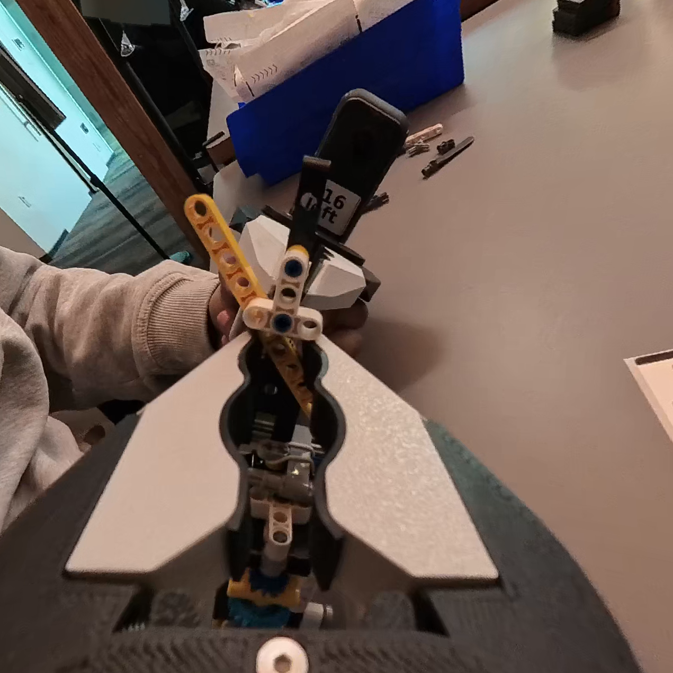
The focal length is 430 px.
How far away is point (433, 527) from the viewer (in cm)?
7.1

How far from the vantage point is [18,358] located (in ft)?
0.921

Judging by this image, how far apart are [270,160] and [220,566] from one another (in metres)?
0.574

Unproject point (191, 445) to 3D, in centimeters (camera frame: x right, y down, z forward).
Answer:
(-3.0, 2.2, 8.1)

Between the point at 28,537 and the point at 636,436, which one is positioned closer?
the point at 28,537

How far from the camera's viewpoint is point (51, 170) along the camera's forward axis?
13.889 feet

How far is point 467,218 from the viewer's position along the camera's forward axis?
36.8 cm

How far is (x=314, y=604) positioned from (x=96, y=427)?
1.101 ft

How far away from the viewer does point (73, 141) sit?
4855 millimetres

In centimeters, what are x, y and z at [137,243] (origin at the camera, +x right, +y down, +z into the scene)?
(-144.5, -65.0, 297.5)

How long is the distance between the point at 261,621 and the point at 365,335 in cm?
21.8

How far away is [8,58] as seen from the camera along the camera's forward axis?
168.9 centimetres

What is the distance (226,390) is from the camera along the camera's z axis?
0.098m

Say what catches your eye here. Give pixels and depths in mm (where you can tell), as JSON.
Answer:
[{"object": "grey table", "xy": [547, 276], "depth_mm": 292}, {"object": "blue bin", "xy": [354, 72], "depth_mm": 523}, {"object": "yellow beam", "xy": [216, 243]}]

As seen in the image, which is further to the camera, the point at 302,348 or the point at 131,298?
the point at 131,298

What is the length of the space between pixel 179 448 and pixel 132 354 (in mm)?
291

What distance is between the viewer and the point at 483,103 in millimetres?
498

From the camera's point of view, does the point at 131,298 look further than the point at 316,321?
Yes
